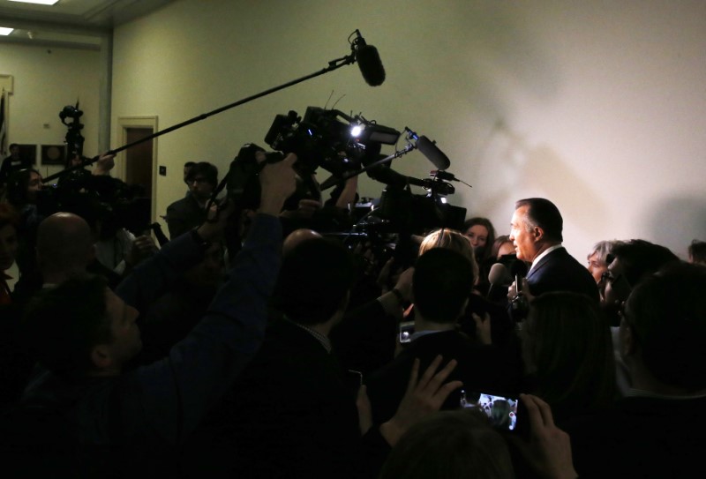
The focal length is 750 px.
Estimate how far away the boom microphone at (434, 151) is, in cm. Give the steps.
Edge pixels: (418, 138), (448, 168)
Actual size across the view ≈ 23.9 cm
Size in the image = √((448 − 418)² + (168 − 138)²) = 42 px
Distance = focal length × actual size ÷ size in the image = 750 × 23.9 ÷ 42 = 426.8 cm
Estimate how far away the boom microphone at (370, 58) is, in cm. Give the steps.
Edge pixels: (354, 31), (383, 83)
Actual size across the view ≈ 26.9 cm
Size in the image = √((383 − 354)² + (83 − 31)²) = 60 px
Distance = focal length × actual size ÷ size in the image = 750 × 26.9 ÷ 60 = 336.2 cm
